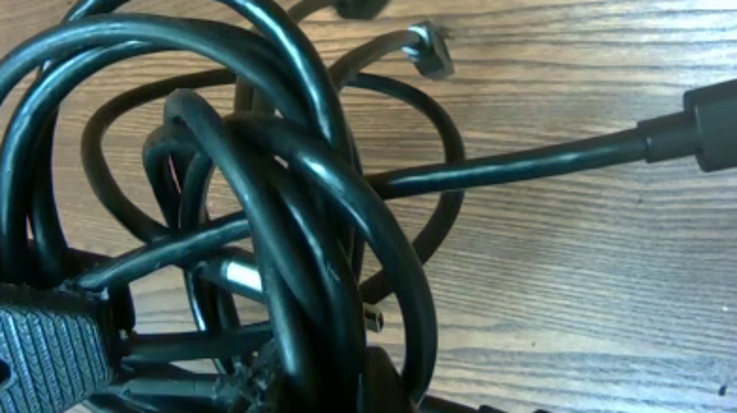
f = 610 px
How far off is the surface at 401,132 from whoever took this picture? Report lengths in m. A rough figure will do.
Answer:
0.33 metres.
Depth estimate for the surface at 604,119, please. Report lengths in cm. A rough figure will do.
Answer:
27 centimetres.
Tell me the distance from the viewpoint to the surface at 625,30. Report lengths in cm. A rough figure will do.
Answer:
26 centimetres.
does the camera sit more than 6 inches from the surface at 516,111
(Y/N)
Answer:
Y.
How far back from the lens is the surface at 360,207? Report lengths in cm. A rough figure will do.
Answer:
9 centimetres.
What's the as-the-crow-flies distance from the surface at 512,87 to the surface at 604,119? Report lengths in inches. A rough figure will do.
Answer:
2 inches.
